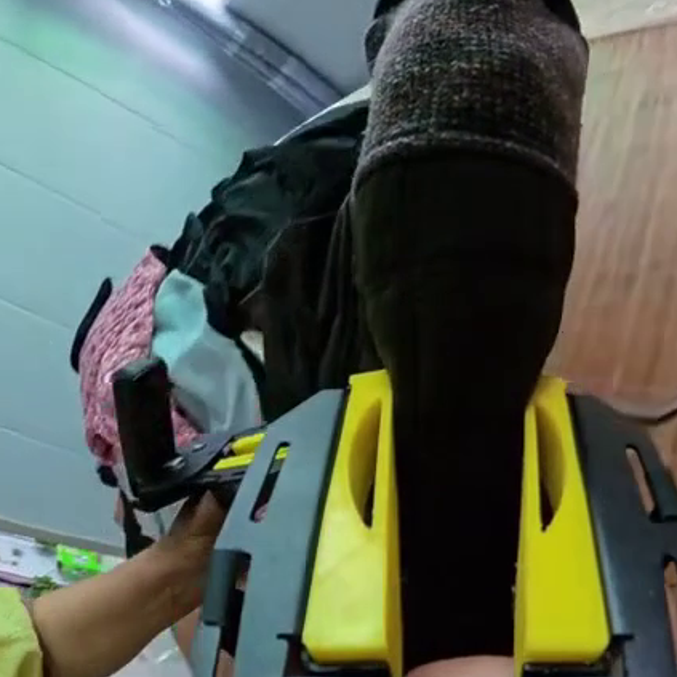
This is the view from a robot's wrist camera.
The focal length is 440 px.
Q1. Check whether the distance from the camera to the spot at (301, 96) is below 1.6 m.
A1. No.

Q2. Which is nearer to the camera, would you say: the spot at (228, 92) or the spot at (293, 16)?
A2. The closer one is the spot at (293, 16).

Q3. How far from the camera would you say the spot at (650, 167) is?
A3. 0.35 m from the camera.

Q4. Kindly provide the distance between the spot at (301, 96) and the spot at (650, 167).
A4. Looks like 2.17 m.

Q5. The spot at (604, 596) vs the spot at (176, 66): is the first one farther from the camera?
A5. No.

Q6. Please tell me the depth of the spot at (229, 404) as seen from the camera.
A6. Approximately 0.68 m.

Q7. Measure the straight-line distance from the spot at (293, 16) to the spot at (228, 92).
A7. It's about 0.59 m.

